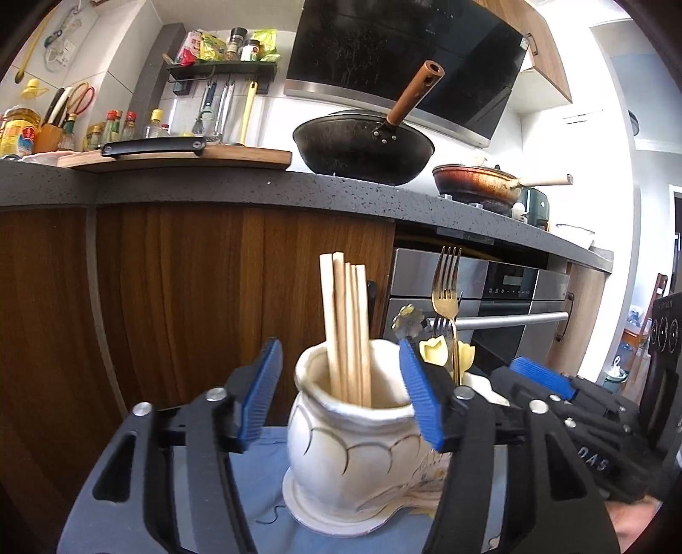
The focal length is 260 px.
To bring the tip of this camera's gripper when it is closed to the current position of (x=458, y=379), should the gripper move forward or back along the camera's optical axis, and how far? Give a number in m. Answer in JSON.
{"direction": "forward", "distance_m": 0.064}

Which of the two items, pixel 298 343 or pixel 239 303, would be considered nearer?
pixel 239 303

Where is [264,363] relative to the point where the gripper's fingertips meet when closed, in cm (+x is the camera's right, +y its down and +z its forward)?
(-2.9, -0.1, -3.3)

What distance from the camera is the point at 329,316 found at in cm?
17.3

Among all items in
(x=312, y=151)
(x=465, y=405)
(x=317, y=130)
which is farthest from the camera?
(x=312, y=151)

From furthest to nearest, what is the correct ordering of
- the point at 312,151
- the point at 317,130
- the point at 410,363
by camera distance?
the point at 312,151 > the point at 317,130 > the point at 410,363

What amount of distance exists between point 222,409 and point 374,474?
0.308 feet

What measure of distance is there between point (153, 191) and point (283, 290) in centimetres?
22.6

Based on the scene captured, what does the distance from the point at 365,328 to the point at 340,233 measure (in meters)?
0.204

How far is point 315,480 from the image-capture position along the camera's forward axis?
120 mm

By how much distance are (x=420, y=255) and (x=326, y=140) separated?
0.321 m

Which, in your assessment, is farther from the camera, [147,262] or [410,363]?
[147,262]

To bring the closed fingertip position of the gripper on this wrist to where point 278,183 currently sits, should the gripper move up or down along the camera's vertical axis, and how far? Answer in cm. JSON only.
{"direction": "up", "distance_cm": 15.0}

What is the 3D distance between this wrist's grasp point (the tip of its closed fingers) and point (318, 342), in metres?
0.264

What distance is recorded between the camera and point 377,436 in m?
0.112

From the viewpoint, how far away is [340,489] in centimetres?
11.4

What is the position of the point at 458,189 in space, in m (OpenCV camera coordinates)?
(0.366, -0.274, 0.704)

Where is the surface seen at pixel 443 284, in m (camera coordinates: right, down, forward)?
(0.091, 0.004, 0.214)

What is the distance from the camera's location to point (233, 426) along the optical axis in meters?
0.067

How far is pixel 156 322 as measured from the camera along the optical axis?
1.050ft

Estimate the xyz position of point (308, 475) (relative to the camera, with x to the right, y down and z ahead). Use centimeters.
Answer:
(-1.7, 11.6, 12.3)

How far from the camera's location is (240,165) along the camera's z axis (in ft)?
0.907

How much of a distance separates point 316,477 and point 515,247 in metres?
0.675

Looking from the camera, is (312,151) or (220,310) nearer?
(220,310)

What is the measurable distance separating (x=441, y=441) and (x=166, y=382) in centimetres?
43.7

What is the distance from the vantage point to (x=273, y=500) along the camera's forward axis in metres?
0.160

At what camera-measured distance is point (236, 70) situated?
637mm
